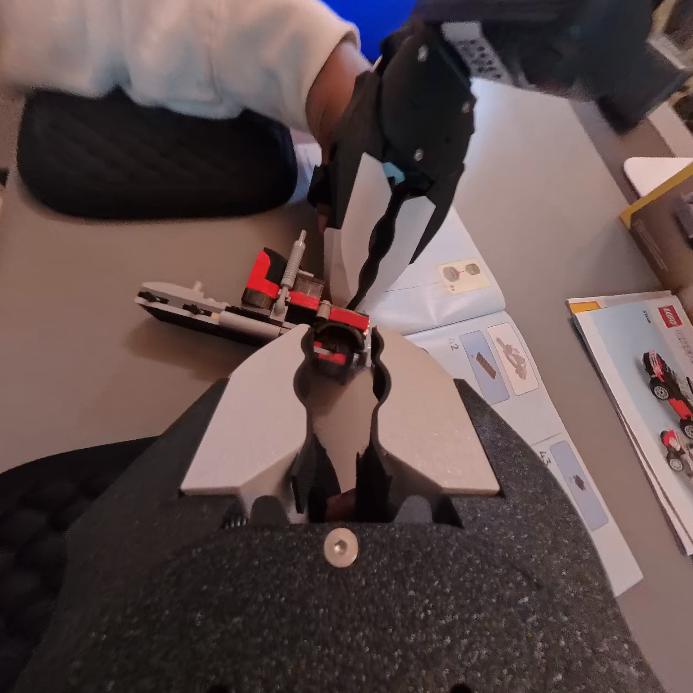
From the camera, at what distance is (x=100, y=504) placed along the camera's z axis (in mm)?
134

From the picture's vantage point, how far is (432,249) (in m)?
0.25

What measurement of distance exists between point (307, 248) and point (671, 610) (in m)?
0.34

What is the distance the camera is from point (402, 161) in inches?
6.61

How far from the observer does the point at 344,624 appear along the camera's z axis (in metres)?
0.04

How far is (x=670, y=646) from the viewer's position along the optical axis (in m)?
0.18

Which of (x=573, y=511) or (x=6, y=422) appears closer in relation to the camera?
(x=573, y=511)

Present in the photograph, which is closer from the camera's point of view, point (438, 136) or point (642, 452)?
point (438, 136)

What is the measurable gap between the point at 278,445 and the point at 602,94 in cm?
16.8

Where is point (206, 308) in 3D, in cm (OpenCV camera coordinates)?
(-7.9, -2.2, 16.4)

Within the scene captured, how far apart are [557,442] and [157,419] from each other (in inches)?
10.43

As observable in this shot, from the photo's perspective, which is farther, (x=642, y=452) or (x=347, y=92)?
(x=642, y=452)

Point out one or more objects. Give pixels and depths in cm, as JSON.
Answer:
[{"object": "black padded cushion", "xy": [150, 157], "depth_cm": 20.4}, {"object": "truck", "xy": [262, 300], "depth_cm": 15.8}]

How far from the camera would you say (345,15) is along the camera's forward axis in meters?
0.28

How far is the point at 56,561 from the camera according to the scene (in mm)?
124

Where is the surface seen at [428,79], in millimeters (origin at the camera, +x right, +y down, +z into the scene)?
(43, -139, 151)

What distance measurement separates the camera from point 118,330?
180 mm

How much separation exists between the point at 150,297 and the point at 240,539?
0.513 feet
